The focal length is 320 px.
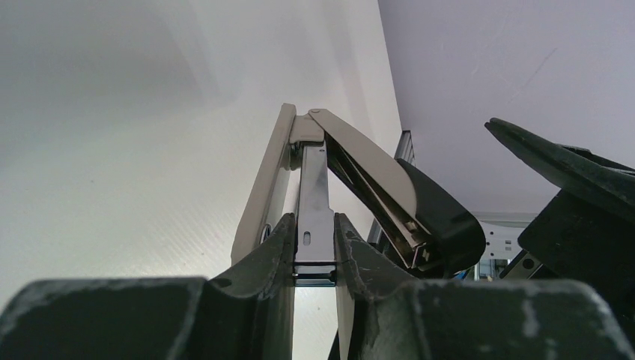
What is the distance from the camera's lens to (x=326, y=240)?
0.126 meters

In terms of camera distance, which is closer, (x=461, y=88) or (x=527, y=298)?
(x=527, y=298)

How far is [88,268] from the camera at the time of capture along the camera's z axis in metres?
0.162

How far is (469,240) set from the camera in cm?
13.8

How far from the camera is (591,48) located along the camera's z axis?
0.594 m

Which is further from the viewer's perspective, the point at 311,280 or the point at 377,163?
the point at 377,163

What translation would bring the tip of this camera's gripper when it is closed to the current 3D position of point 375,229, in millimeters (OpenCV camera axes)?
(99, 65, 420)

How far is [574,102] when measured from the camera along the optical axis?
65.9 centimetres

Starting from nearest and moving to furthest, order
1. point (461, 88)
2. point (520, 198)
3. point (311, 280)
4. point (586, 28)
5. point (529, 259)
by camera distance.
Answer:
point (311, 280) < point (529, 259) < point (586, 28) < point (461, 88) < point (520, 198)

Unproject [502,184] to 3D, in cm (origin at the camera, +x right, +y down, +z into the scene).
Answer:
(47.8, 0.3, 84.1)

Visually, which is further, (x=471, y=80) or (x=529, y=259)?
(x=471, y=80)

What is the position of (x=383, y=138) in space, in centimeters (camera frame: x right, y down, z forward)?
(12.4, -8.7, 63.5)

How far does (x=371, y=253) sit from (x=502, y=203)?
92.4 cm

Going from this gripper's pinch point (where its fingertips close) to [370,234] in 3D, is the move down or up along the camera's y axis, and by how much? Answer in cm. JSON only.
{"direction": "down", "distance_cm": 7.1}

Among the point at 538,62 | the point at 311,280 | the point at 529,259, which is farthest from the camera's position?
the point at 538,62

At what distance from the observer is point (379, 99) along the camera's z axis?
0.618 m

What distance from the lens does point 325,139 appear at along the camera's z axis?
178mm

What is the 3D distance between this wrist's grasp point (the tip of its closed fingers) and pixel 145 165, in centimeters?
11.3

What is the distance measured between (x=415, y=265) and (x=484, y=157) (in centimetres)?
77.1

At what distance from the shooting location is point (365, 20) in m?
0.554

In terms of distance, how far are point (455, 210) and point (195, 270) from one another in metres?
0.174

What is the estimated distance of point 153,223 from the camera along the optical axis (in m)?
0.195

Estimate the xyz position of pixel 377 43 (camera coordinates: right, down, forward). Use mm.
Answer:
(108, -265, 612)

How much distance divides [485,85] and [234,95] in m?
0.630

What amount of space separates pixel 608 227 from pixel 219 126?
24.2 cm

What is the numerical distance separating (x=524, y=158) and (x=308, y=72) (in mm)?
276

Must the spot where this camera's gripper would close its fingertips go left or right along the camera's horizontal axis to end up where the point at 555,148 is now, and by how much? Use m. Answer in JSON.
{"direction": "right", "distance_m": 0.096}
